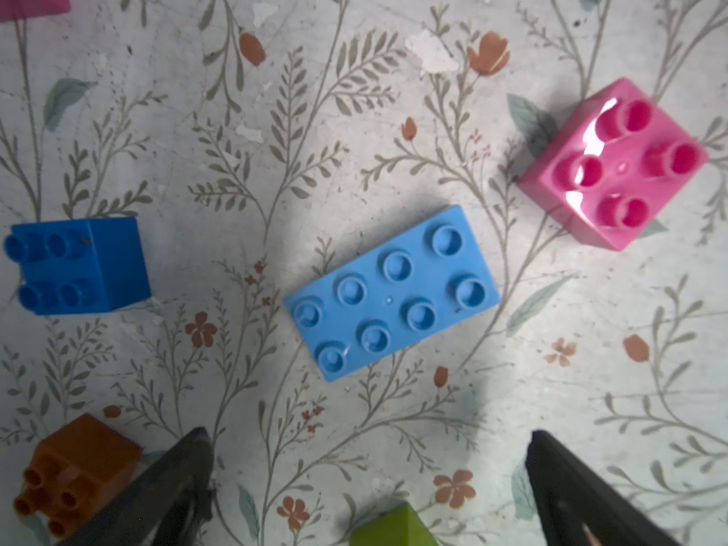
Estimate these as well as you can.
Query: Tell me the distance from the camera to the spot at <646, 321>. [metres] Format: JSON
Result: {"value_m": 0.104}
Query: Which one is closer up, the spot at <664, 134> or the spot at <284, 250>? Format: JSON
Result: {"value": "spot at <664, 134>"}
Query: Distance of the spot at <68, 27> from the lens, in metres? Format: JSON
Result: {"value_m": 0.116}
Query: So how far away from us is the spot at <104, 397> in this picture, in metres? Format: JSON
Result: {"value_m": 0.145}
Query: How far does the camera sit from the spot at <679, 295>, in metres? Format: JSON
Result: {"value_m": 0.101}
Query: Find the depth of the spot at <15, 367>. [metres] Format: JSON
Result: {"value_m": 0.149}
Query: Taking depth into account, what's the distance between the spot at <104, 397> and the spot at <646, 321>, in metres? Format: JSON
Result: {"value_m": 0.225}
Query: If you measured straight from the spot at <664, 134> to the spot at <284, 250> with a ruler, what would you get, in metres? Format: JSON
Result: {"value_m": 0.121}
